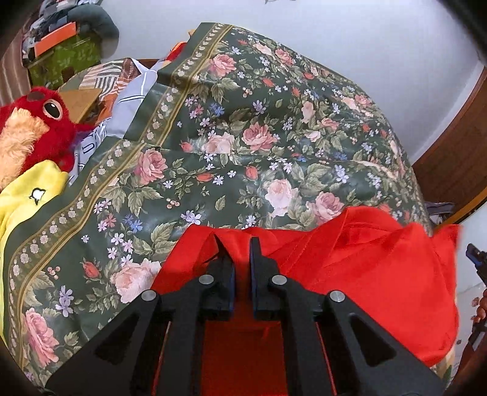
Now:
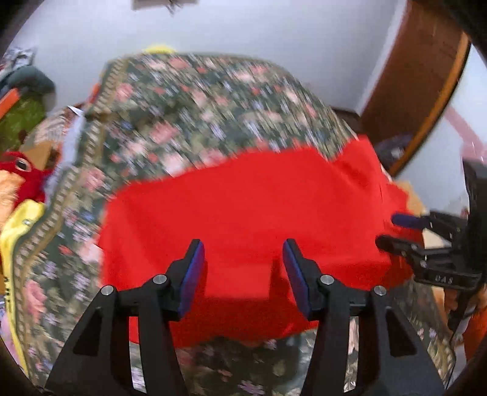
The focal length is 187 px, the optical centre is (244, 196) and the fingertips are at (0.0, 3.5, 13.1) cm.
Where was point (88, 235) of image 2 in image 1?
[128, 255]
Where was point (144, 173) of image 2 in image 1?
[232, 187]
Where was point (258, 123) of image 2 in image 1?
[379, 177]
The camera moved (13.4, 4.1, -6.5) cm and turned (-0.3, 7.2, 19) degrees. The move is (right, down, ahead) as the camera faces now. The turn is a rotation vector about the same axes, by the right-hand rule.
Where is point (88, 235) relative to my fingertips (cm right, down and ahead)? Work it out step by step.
Match in image 1: (128, 255)
Lens distortion: large, but it mostly cancels out here
With the camera's turn undone = (128, 255) rotated by (0.3, -7.2, -19) degrees = (122, 300)
Parallax in y = 300 - 235 = 65 px
Pixels from centre = 300 - 196 = 104 px
Depth = (focal length · move down - pixels from centre · move ahead) / parallax = (187 · 4.1 - 104 · (-6.5)) / 65 = (766.7 - (-676)) / 65 = 1442.7 / 65 = 22.2 cm
Right of the camera ≈ -25.7 cm
Down from the camera ≈ 6.5 cm
From the fingertips = (right, down, depth) - fingertips = (-25.7, 6.5, 22.2) - (0.0, 3.5, 13.1) = (-25.7, 3.0, 9.1) cm
Between the fingers? no
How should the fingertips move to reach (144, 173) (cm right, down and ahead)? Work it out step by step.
Match in image 1: (232, 187)
Lens distortion: too large to triangulate
Depth ≈ 29.8 cm
Right of the camera ≈ -17.7 cm
Down from the camera ≈ -4.1 cm
From the fingertips = (right, down, depth) - fingertips = (-17.7, -4.1, 29.8) - (0.0, 3.5, 13.1) = (-17.7, -7.6, 16.7) cm
Between the fingers? no
